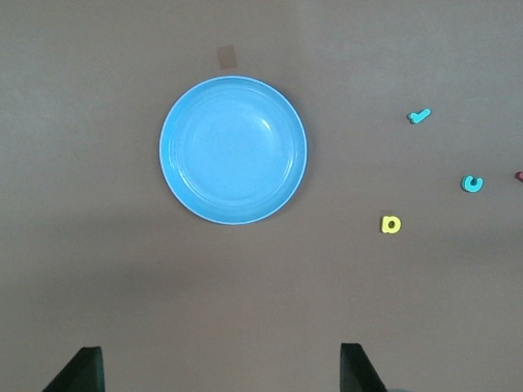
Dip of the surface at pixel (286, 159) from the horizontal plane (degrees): 13
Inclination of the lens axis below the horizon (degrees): 82
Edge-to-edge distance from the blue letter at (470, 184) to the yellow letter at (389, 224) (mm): 97
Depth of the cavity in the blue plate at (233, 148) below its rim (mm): 16
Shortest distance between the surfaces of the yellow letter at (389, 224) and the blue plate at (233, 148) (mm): 131
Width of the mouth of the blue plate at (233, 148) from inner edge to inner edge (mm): 185
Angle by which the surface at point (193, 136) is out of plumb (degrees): 81
